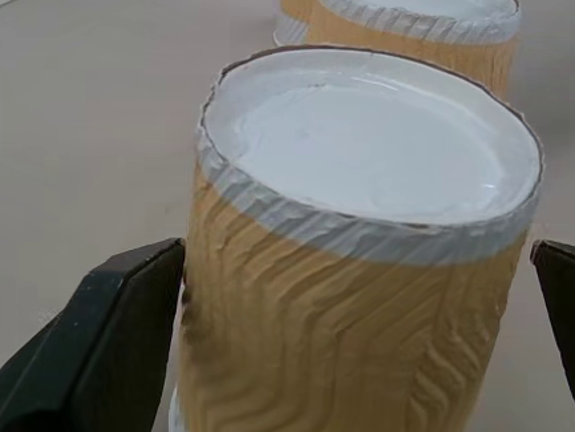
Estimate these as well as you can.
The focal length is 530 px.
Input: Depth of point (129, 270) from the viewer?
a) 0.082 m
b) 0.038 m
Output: a)
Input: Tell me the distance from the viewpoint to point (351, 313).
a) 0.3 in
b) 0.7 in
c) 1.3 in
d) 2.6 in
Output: d)
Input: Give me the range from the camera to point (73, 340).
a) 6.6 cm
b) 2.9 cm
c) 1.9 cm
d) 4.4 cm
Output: a)
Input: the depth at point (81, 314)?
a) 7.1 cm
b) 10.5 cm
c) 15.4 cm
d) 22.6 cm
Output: a)
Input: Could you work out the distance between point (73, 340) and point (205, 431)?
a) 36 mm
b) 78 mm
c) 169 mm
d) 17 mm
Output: a)
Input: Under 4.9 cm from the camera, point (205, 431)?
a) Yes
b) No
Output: b)
